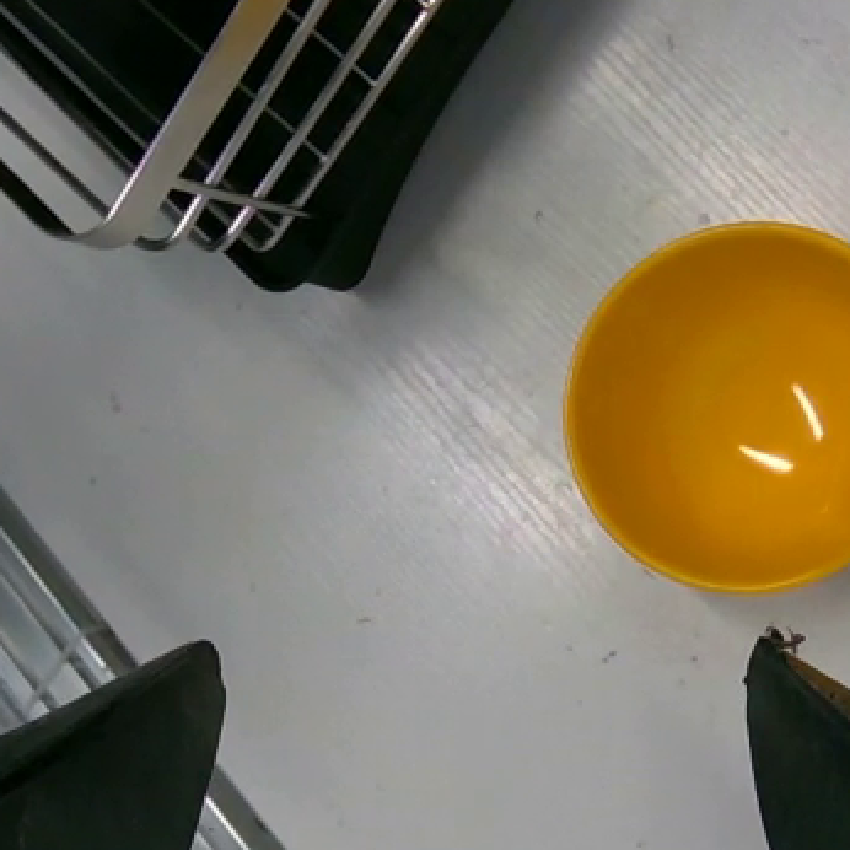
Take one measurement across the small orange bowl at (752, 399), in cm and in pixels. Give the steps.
Physical size ≈ 10.9 cm
Opposite edges: (752, 224), (752, 590)
Size in the image = 590 − 224 = 366 px
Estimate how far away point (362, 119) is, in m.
0.33
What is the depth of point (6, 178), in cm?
27.9
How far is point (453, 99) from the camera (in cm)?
37.6
